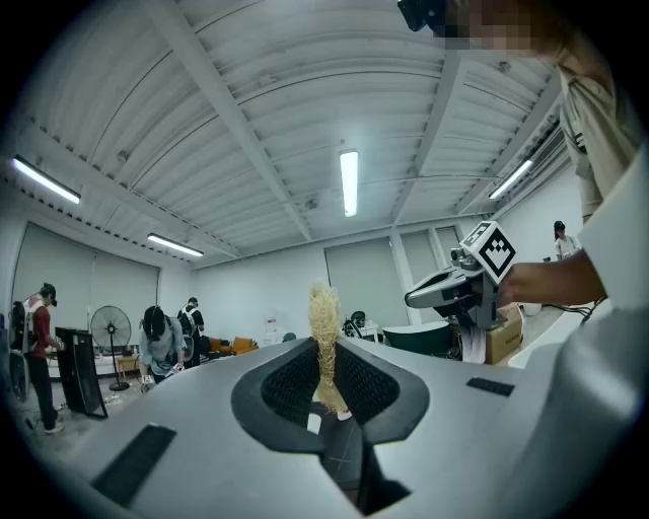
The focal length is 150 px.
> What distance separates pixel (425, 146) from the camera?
~1.392 metres.
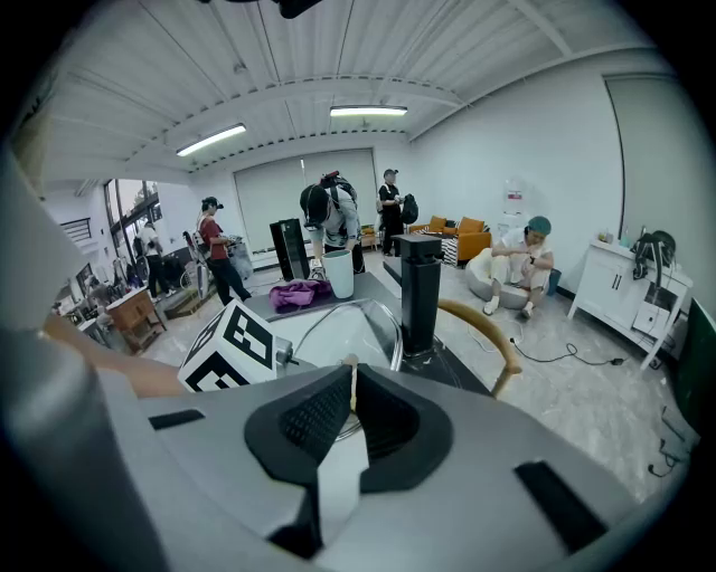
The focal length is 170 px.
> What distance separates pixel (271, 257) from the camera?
~4.100 metres.
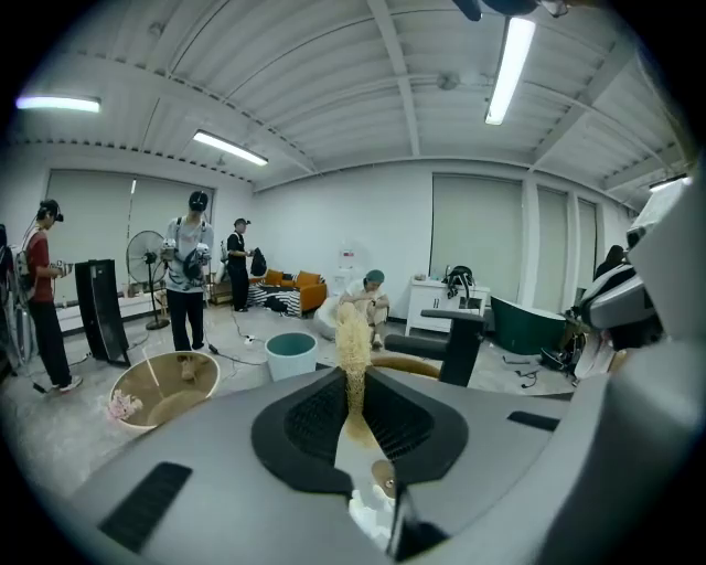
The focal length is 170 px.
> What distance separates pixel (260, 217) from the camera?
~3.570 metres.
